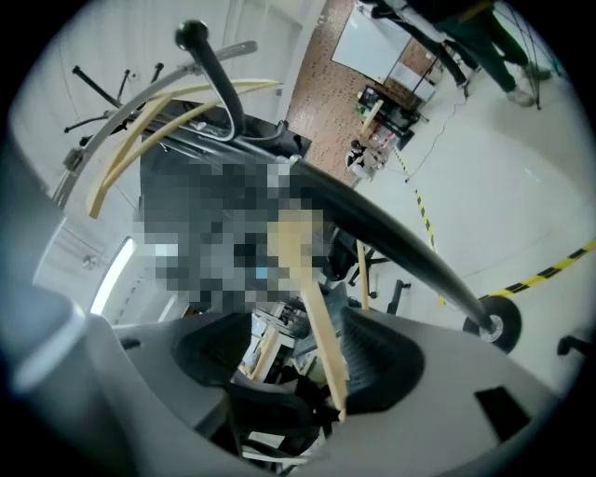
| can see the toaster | no |
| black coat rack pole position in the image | (399, 257) |
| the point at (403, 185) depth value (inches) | 58 |
